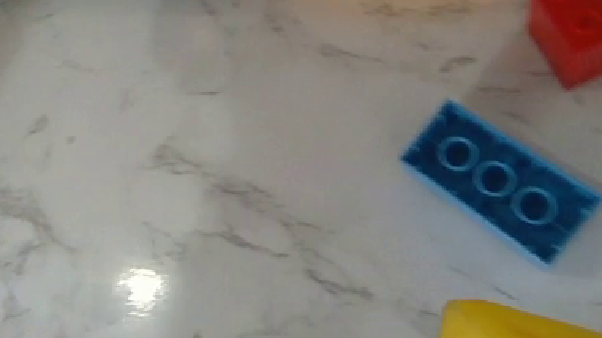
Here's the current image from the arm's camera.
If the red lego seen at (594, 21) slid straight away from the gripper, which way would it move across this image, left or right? Right
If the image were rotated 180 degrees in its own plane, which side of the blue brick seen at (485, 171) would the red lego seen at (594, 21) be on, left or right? Left
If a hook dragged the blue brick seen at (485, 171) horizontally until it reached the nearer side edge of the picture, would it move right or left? Right
